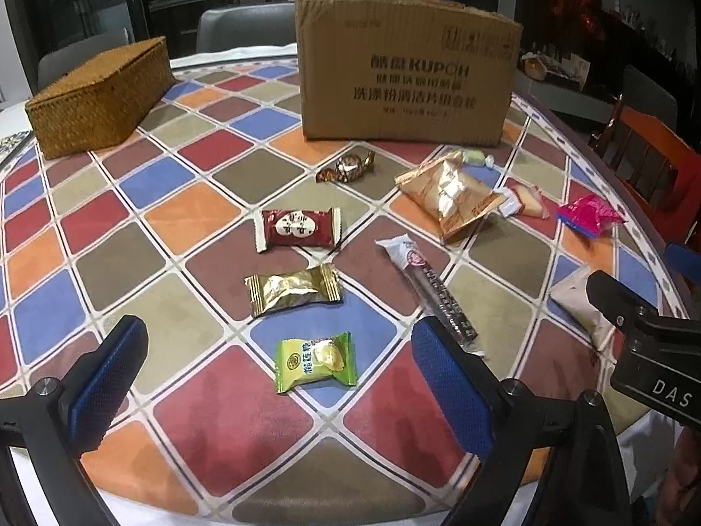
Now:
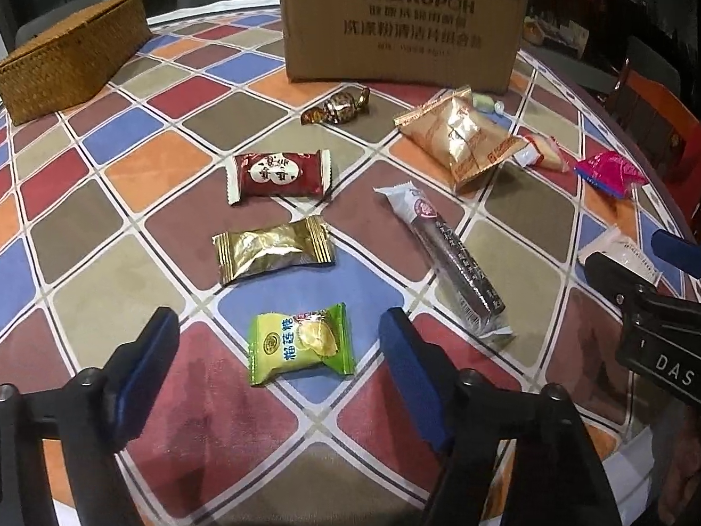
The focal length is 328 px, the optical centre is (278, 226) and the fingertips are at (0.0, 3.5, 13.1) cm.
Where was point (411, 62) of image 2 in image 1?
[412, 123]
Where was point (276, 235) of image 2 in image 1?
[297, 279]
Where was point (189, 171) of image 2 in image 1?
[222, 221]
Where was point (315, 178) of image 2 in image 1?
[328, 233]
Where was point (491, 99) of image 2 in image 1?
[482, 154]
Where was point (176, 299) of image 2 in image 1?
[215, 327]
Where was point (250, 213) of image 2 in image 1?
[275, 260]
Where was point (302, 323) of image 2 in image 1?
[318, 346]
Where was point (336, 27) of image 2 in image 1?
[347, 93]
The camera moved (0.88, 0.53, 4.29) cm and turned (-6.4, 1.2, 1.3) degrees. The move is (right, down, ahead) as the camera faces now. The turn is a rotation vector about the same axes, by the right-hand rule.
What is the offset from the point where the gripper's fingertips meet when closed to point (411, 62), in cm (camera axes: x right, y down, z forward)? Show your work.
Match in image 1: (412, 123)
Lens distortion: too large to triangulate
Depth ~ 25.0 cm
Right of the camera ~ 11.9 cm
Down from the camera ~ -14.6 cm
Offset = (right, down, depth) - fingertips = (11.9, -14.6, 25.0) - (0.0, 3.5, 13.1) = (11.9, -18.1, 11.9) cm
Between the fingers? no
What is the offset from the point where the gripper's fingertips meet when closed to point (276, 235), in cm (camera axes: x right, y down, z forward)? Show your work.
Match in image 1: (297, 279)
Lens distortion: small
Corrected for the turn = (297, 279) rotated by (6.4, -1.2, -1.3) degrees = (291, 242)
Disparity in x = 291 - 276 = 15 px
Pixels from centre = 291 - 278 = 13 px
Depth = (focal length * move right - pixels from centre * move ahead) / disparity = (328 * 0.88 - 13 * 4.29) / 15 = (288.64 - 55.77) / 15 = 232.87 / 15 = 15.5 cm
Right of the camera = (x - centre x) * depth / focal length = (276 - 278) * 15.5 / 328 = -0.1 cm
Down from the camera = (y - centre y) * depth / focal length = (235 - 226) * 15.5 / 328 = 0.4 cm
Offset = (right, down, depth) - fingertips = (-0.1, 0.4, 15.5) - (0.0, 3.5, 13.1) = (-0.1, -3.1, 2.4) cm
Between the fingers? no
